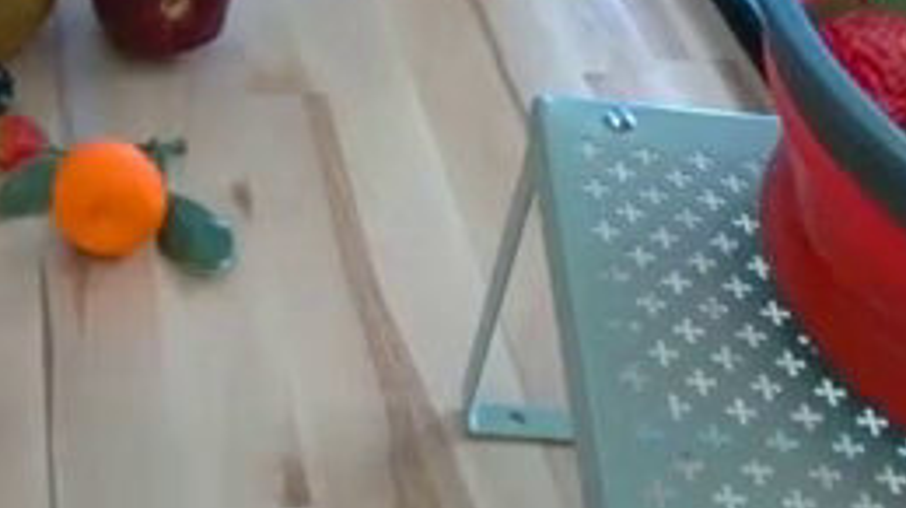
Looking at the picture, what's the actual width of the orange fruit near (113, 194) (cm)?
~4.2 cm.

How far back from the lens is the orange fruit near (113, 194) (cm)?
~42.6 cm.

